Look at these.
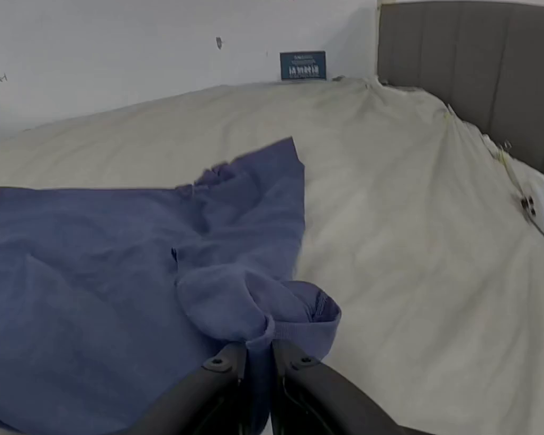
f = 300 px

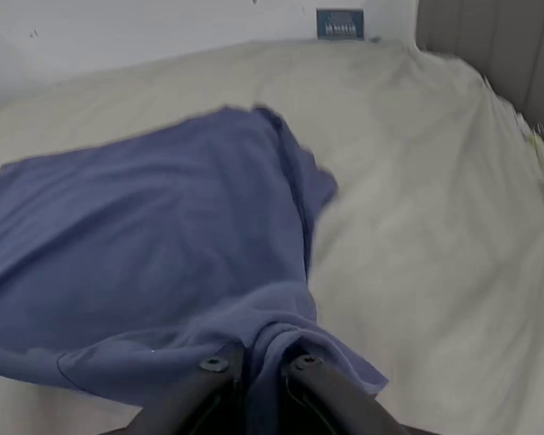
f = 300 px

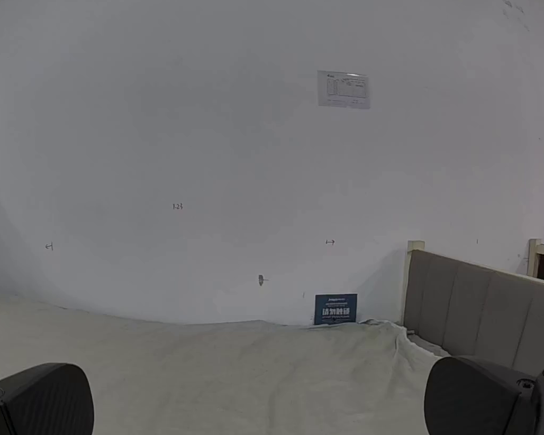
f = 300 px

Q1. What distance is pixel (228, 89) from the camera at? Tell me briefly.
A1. It's roughly 1158 millimeters from the lens.

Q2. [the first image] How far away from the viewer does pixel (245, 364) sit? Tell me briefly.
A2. It's 89 millimeters away.

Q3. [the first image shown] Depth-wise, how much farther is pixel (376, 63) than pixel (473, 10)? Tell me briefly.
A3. 532 millimeters behind.

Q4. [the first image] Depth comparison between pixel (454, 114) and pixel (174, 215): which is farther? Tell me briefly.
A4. It would be pixel (454, 114).

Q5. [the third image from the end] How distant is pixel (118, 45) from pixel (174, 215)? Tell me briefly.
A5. I'd say 980 millimeters.

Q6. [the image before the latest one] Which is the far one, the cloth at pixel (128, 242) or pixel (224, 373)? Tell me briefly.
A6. That's the cloth at pixel (128, 242).

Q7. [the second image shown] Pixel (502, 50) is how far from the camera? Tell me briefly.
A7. Somewhere near 444 millimeters.

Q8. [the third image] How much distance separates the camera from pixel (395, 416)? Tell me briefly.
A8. Somewhere near 525 millimeters.

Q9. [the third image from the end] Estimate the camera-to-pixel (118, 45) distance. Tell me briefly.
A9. It's roughly 920 millimeters from the lens.

